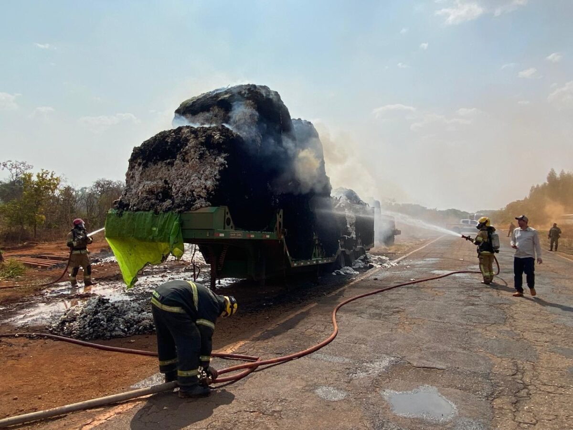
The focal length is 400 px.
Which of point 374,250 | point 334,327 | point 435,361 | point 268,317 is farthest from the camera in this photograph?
point 374,250

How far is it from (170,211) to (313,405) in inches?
158

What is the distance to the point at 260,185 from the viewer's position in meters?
7.60

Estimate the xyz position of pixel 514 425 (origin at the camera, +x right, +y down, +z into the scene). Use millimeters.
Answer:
(1732, 1601, 3025)

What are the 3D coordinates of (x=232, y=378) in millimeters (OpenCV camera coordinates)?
(-518, 1573, 3834)

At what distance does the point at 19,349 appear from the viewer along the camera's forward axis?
16.7 feet

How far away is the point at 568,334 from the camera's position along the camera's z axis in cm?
545

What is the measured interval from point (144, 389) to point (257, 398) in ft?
3.26

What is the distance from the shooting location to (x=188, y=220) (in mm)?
6203

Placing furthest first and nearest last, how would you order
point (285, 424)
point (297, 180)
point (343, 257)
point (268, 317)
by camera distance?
point (343, 257)
point (297, 180)
point (268, 317)
point (285, 424)

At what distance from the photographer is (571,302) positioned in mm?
7504

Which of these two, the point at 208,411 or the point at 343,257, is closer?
the point at 208,411

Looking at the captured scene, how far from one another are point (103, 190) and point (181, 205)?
85.0 feet

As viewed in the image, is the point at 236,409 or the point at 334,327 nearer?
the point at 236,409

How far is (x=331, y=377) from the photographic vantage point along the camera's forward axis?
12.8 ft

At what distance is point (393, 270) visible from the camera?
12.9m

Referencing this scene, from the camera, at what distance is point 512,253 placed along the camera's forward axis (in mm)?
18984

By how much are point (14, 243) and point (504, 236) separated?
41.4 metres

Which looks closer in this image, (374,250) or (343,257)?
(343,257)

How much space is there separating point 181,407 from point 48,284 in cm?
838

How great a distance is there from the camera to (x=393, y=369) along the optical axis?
4133 mm

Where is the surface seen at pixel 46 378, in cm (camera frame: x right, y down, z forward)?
(-254, 172, 420)

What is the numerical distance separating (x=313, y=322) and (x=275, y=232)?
2.22 meters
